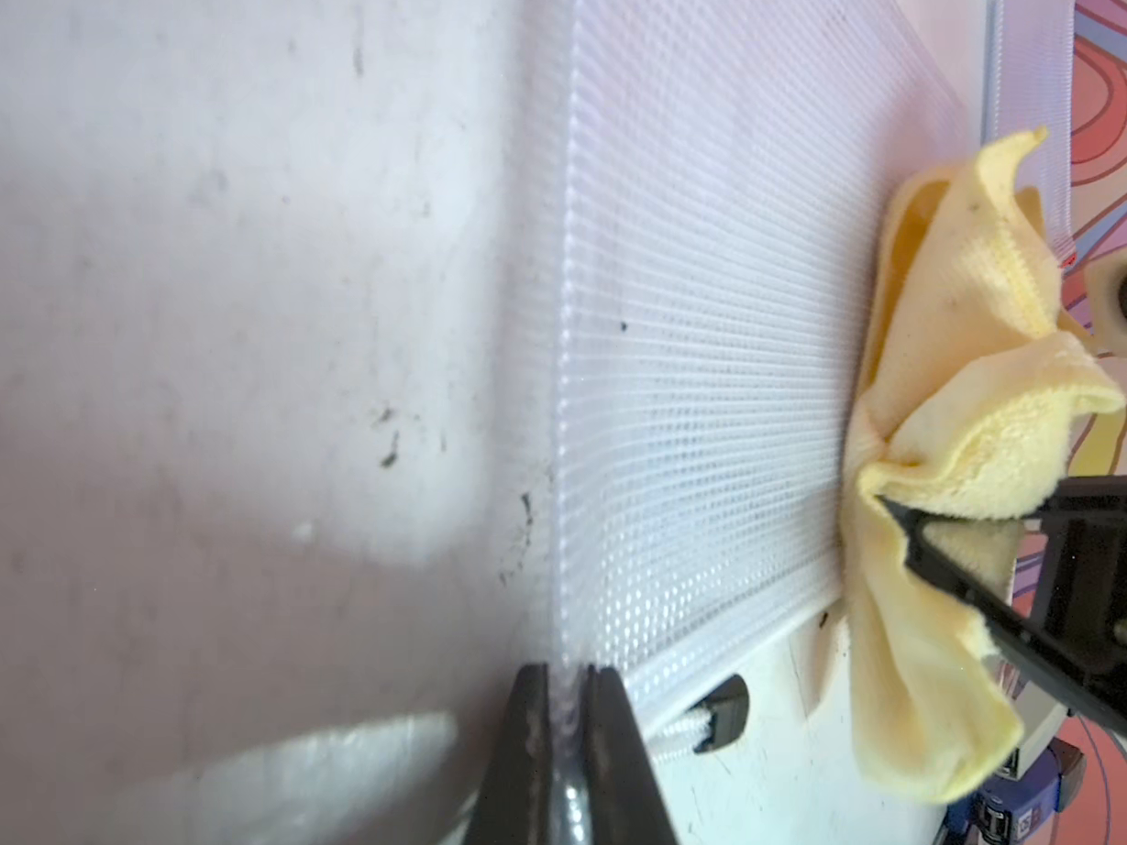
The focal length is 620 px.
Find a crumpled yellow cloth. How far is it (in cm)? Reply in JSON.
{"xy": [962, 406], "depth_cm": 15.6}
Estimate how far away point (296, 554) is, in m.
0.07
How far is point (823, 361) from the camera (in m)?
0.16
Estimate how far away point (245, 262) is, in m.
0.06
